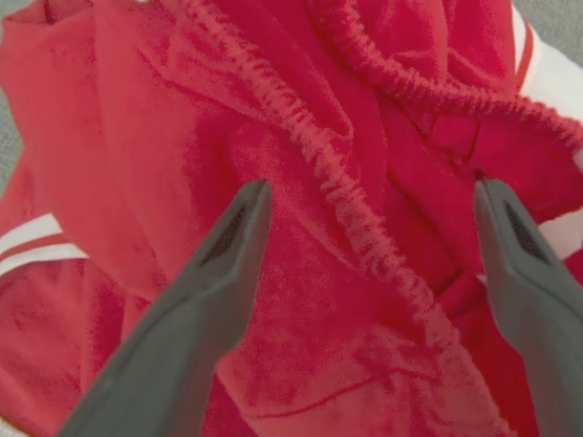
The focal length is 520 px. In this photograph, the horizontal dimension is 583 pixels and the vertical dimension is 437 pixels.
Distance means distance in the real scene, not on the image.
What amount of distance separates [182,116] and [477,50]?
83 millimetres

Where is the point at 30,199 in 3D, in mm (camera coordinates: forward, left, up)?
(172, 80, 7)

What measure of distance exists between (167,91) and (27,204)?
80 mm

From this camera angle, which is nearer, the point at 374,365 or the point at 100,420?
the point at 100,420

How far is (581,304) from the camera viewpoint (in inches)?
2.81

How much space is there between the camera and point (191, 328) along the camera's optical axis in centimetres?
7.7

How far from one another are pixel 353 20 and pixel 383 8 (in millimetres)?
12

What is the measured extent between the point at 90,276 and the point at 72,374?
0.034 metres

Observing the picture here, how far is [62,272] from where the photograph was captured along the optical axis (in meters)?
0.171

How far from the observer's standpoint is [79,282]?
0.168 meters

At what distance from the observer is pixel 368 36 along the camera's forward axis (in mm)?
122

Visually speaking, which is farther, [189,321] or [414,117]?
[414,117]

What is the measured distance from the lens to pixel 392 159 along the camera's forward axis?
13.4 cm

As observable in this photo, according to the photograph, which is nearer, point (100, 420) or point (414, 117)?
point (100, 420)

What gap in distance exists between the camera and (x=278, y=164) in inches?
4.54

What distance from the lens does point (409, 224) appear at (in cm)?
14.0

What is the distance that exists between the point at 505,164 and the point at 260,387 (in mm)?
82

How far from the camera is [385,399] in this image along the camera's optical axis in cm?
11.5

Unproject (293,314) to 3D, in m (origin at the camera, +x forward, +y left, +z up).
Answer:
(0.121, -0.001, -0.021)

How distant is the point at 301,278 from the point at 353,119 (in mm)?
40

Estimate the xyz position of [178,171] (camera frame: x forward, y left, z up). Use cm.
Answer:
(11.8, 2.5, 1.1)
